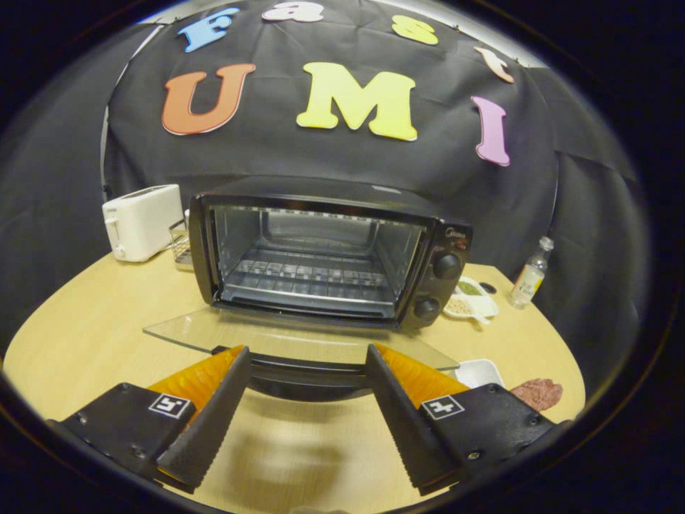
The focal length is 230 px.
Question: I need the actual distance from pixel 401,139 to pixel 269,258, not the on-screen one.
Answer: About 53.0 centimetres

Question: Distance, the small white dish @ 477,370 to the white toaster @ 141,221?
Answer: About 66.1 centimetres

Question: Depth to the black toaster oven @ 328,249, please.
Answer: About 46.5 centimetres

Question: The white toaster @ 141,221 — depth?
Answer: About 34.0 centimetres

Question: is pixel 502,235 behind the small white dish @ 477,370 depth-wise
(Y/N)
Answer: Y

